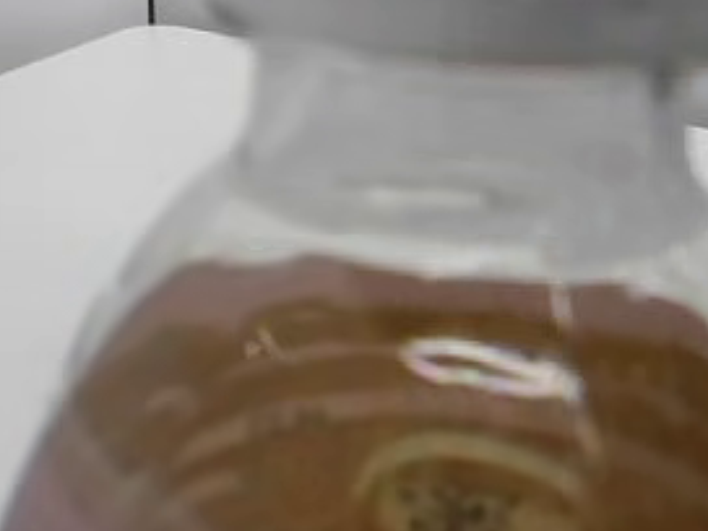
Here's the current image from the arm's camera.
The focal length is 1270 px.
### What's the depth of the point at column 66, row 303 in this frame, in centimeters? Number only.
42.1

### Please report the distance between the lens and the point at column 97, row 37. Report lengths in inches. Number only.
28.1

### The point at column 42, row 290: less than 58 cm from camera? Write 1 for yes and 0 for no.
1

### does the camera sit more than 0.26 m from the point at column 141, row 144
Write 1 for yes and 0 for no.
1

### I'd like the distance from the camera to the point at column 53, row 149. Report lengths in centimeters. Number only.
54.1

